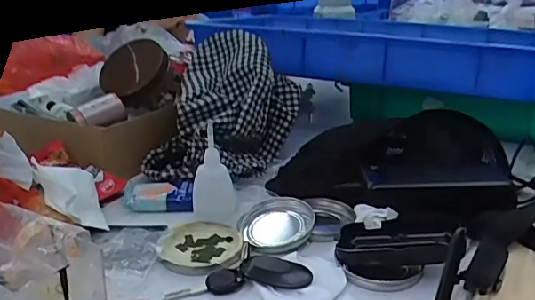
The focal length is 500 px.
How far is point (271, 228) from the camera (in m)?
0.50
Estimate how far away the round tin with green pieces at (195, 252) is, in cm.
48.3
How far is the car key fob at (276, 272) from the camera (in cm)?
44.3
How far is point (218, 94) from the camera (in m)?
0.59
